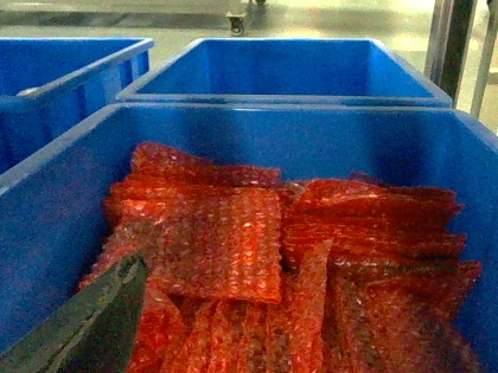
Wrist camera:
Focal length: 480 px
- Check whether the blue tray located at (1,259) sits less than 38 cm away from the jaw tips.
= Yes
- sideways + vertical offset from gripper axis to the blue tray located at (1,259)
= Left 18.0 cm / down 11.4 cm
